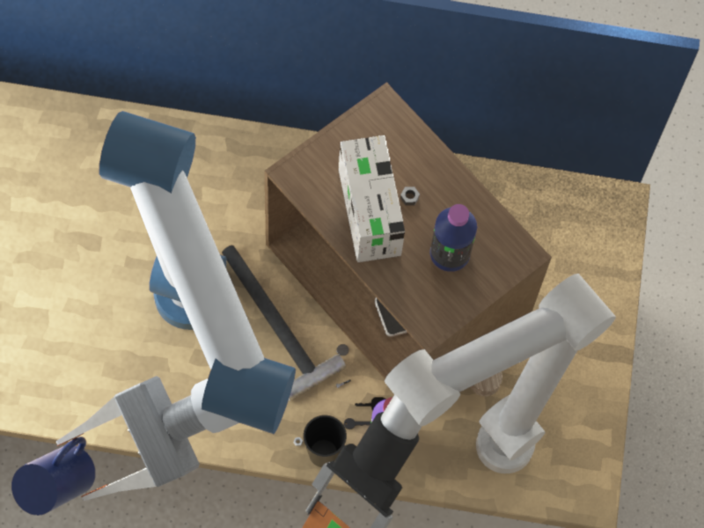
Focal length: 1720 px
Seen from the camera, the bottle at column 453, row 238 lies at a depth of 2.55 m.
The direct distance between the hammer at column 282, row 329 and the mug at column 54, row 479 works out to 0.61 m.
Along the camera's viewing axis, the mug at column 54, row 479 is 2.38 m out.
